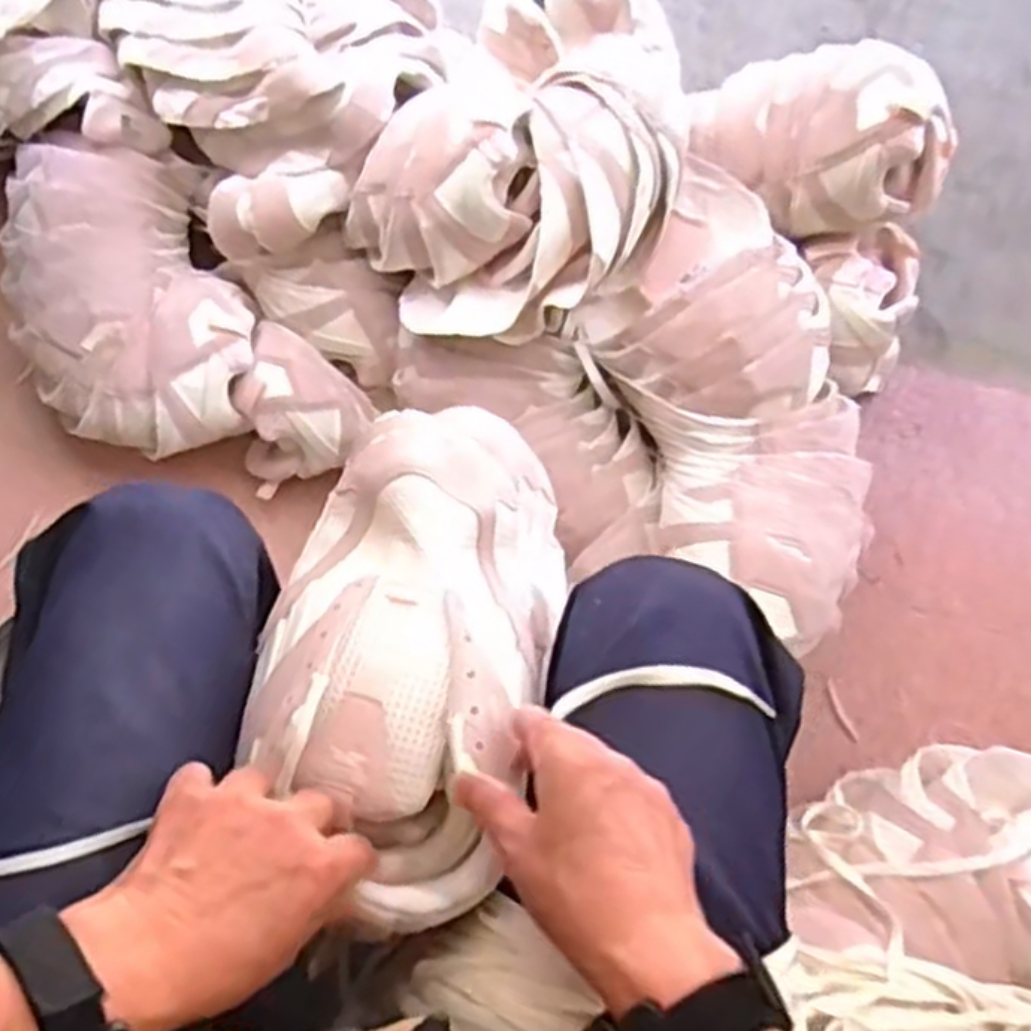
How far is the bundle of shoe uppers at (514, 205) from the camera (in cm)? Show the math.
Edges: (350, 203), (672, 203)
Real span ≈ 26.4 cm
Apparent span = 672 - 350 = 322 px
Focal length ≈ 1040 px
Depth = focal length * real span / apparent span = 1040 * 26.4 / 322 = 85.3 cm
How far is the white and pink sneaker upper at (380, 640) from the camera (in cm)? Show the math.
Edges: (483, 409), (360, 933)
Real span ≈ 27.3 cm
Apparent span = sqrt((483 - 360)^2 + (933 - 409)^2) = 538 px
Depth = focal length * real span / apparent span = 1040 * 27.3 / 538 = 52.8 cm
